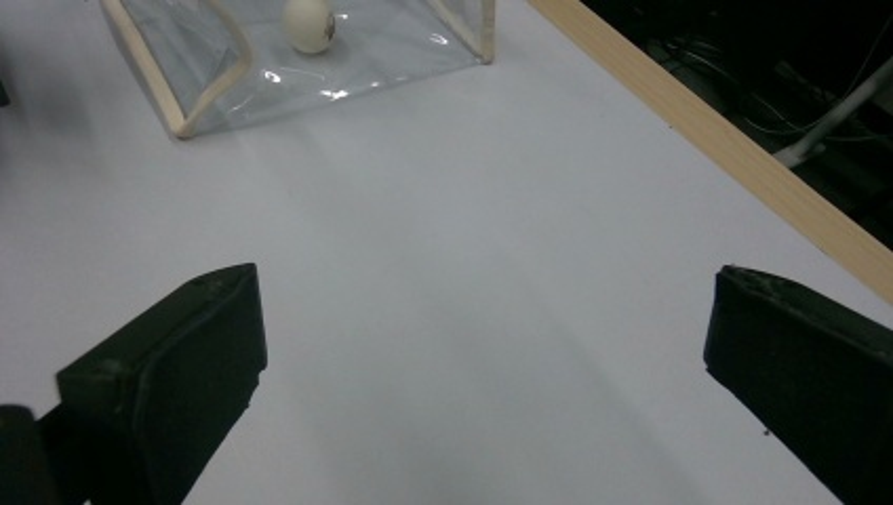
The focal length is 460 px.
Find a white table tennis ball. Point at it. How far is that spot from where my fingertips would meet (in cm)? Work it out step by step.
Where the fingertips would meet: pixel (482, 278), depth ≈ 11.2 cm
White table tennis ball: pixel (302, 34), depth ≈ 34.1 cm
Ahead = object depth - fingertip depth = 34.1 - 11.2 = 22.9 cm
Right of the fingertips ≈ -11.6 cm
Down from the fingertips ≈ -16.9 cm
Total distance = √(ahead² + right² + down²) = √(22.9² + (-11.6)² + (-16.9)²) = 30.7 cm
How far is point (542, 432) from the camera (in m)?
0.22
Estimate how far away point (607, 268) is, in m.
0.28
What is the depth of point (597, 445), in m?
0.22
